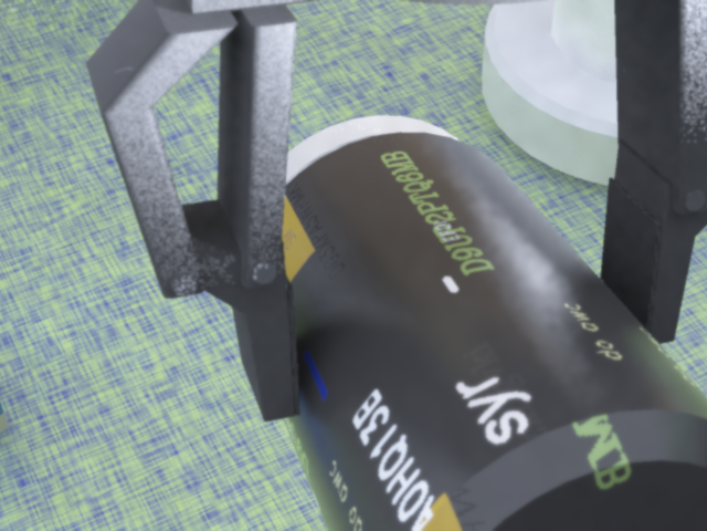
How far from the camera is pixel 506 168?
549mm

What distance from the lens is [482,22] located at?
0.62 meters

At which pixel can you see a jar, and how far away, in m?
[482, 358], 0.224 m

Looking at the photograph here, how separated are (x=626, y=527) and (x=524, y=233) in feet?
0.24

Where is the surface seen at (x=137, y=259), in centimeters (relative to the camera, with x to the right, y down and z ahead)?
(-8.8, -0.2, 51.3)

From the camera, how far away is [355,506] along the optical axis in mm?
229

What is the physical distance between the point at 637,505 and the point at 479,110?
38.3 centimetres

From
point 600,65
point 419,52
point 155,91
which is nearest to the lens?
point 155,91

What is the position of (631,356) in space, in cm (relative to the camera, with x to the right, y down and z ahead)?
(5.0, 1.7, 22.5)

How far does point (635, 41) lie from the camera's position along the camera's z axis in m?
0.26

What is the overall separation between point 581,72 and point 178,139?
181 millimetres

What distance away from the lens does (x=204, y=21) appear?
0.703 ft

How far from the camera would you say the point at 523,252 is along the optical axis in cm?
25.5

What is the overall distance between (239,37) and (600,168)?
332 millimetres

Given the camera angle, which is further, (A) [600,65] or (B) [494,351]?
(A) [600,65]

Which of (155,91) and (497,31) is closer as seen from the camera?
(155,91)

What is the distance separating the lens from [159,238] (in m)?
0.23

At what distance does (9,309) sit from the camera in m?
0.49
